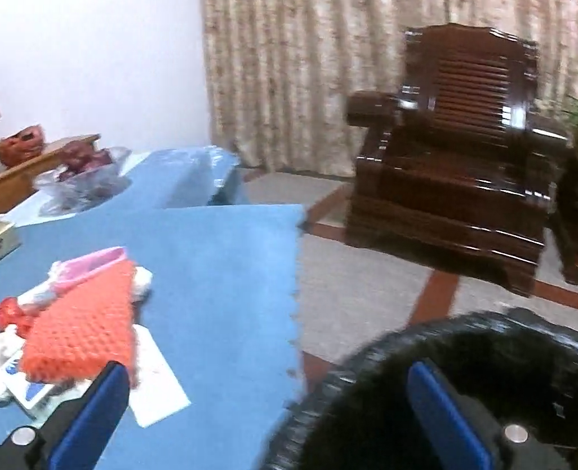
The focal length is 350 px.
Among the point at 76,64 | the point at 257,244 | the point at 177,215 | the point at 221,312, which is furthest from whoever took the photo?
the point at 76,64

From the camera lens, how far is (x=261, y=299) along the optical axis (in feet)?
1.22

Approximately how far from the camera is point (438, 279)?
120.0cm

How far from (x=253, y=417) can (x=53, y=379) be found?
17.0 centimetres

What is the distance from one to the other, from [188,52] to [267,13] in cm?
67.1

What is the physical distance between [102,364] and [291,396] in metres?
0.15

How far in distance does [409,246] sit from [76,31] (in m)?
2.12

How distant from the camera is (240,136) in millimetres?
2572

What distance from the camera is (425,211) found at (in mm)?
1214

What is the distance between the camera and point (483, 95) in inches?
55.64

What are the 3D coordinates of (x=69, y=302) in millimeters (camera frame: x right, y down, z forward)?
(-203, 60, 270)

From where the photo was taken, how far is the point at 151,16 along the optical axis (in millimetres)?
1891

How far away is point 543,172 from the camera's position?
0.95m

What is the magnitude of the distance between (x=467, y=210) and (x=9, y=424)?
130.5 cm

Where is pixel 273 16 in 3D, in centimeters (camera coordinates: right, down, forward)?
(-8.1, -149.0, 201.6)

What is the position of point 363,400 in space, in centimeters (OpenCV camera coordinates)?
(5.7, 12.1, 23.2)

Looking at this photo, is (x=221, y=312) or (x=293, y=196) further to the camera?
(x=293, y=196)

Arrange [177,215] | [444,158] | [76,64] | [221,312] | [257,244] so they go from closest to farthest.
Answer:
[221,312] → [257,244] → [177,215] → [444,158] → [76,64]

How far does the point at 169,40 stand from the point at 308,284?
2.00m

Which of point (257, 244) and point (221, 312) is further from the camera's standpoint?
point (257, 244)

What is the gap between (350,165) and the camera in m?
2.25

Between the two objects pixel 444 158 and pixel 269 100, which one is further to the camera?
pixel 269 100

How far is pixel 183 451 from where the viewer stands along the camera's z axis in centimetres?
20.9
